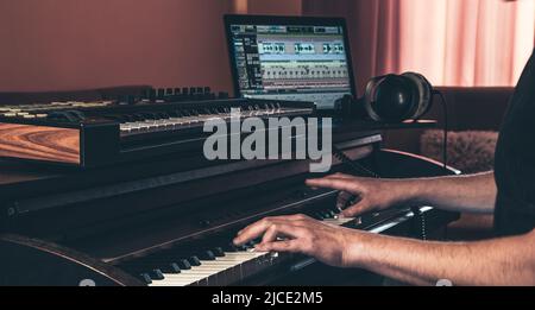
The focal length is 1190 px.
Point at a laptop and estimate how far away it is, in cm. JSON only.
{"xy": [290, 58], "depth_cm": 308.2}
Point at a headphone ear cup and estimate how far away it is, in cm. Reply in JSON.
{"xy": [422, 94], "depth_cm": 282.7}
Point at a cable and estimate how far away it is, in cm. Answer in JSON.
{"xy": [445, 127], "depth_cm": 305.5}
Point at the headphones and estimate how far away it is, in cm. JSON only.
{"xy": [397, 97], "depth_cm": 283.5}
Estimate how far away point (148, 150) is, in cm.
208.4
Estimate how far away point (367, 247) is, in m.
2.135
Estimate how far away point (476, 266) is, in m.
2.098
